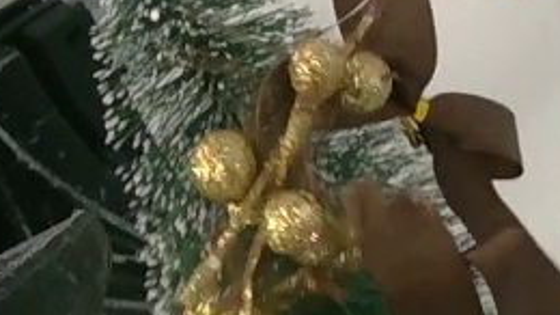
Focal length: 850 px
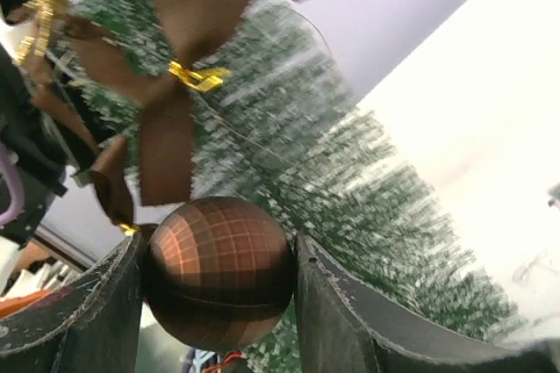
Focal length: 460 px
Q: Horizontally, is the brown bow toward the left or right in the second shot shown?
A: Left
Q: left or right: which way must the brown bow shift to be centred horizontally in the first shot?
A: Left
